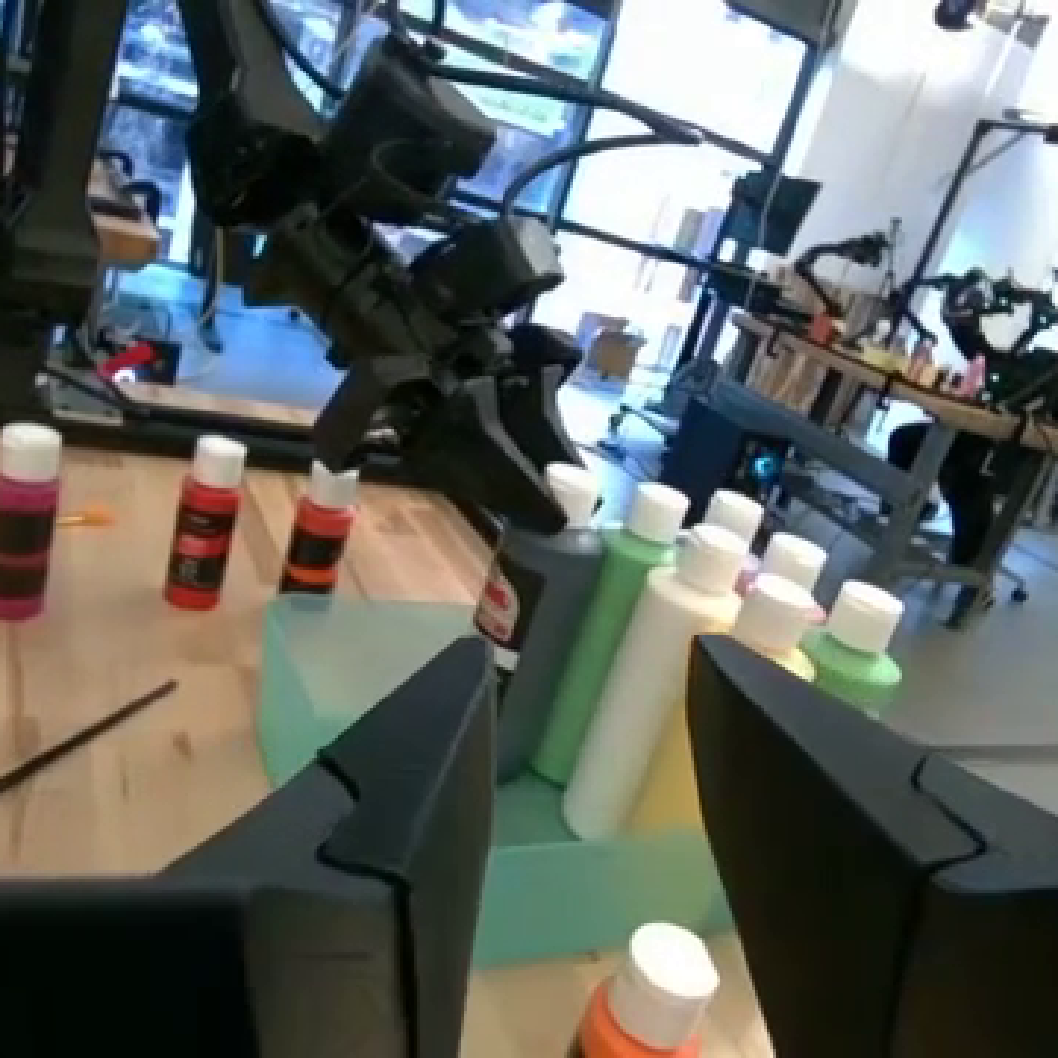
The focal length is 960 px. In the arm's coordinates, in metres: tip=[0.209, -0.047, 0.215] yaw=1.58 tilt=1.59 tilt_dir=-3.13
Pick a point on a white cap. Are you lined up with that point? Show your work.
White cap: at (665, 983)
Going straight down, the gripper lands: below the image
Gap right in the image ≈ 0.067 m
Gap up in the image ≈ 0.105 m
Image right, in the arm's axes = (cos(yaw), sin(yaw)) = (cos(1.58), sin(1.58)) = (-0.009, 1.000)
Image up, in the arm's axes = (-sin(yaw), cos(yaw)) = (-1.000, -0.009)
Move = gap right · image right + gap up · image up = 0.067 · (-0.009, 1.000) + 0.105 · (-1.000, -0.009) = (-0.106, 0.066) m
Target = tip + move = (0.209, -0.047) + (-0.106, 0.066) = (0.103, 0.019) m
Length of the move = √((-0.106)² + 0.066²) = 0.125 m
Lined up (within 0.02 m)? 0.125 ≥ 0.02, so no
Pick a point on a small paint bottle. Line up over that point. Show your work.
Small paint bottle: at (27, 480)
Going straight down, the gripper lands: below the image
Gap right in the image ≈ -0.224 m
Gap up in the image ≈ 0.350 m
Image right, in the arm's axes = (cos(yaw), sin(yaw)) = (cos(1.58), sin(1.58)) = (-0.009, 1.000)
Image up, in the arm's axes = (-sin(yaw), cos(yaw)) = (-1.000, -0.009)
Move = gap right · image right + gap up · image up = -0.224 · (-0.009, 1.000) + 0.350 · (-1.000, -0.009) = (-0.348, -0.227) m
Target = tip + move = (0.209, -0.047) + (-0.348, -0.227) = (-0.139, -0.274) m
Length of the move = √((-0.348)² + (-0.227)²) = 0.415 m
Already lined up (within 0.02 m)? 0.415 ≥ 0.02, so no
